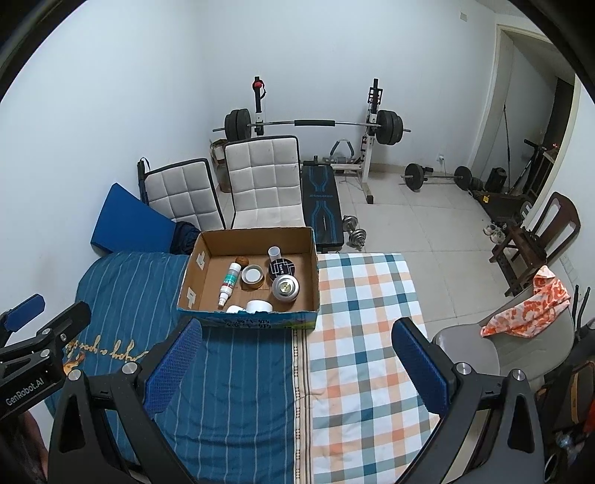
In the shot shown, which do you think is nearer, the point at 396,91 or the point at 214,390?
the point at 214,390

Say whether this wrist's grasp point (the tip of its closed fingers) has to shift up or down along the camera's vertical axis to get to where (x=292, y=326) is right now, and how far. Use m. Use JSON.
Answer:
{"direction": "down", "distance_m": 0.149}

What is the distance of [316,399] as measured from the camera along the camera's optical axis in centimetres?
46.7

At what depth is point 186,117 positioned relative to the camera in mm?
1382

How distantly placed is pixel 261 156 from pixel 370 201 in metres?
1.301

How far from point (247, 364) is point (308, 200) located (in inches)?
60.24

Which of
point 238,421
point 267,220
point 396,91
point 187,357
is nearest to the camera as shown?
point 187,357

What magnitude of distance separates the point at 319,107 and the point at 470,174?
1982 millimetres

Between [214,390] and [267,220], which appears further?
[267,220]

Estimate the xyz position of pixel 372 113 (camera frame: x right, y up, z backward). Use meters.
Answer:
(0.697, 1.239, -1.711)

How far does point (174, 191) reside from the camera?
1077mm

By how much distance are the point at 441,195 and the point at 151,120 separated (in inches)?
110.16

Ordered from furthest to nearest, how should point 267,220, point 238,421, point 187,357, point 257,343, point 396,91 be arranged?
1. point 396,91
2. point 267,220
3. point 257,343
4. point 238,421
5. point 187,357

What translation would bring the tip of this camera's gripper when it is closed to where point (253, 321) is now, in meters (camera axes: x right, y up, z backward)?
(-0.098, -0.127, -0.408)

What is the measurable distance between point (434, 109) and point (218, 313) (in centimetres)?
271.0

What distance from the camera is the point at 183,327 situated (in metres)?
0.101

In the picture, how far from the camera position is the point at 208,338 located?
1.860 ft

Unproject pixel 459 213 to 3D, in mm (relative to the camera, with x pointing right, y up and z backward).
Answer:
(1802, 436, -2027)

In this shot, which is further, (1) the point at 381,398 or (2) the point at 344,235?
(2) the point at 344,235

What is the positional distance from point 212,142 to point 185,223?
3.918 ft

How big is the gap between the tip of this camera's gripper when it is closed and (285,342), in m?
0.474

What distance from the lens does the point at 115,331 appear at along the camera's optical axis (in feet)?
1.802

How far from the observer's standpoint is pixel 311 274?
27.18 inches

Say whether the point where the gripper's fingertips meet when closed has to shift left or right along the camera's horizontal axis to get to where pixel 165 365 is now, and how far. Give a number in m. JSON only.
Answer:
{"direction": "left", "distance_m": 0.055}

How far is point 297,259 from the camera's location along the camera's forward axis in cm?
72.8

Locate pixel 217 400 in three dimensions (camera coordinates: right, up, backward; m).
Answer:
(-0.186, -0.357, -0.462)

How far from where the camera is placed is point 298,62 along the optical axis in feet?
5.120
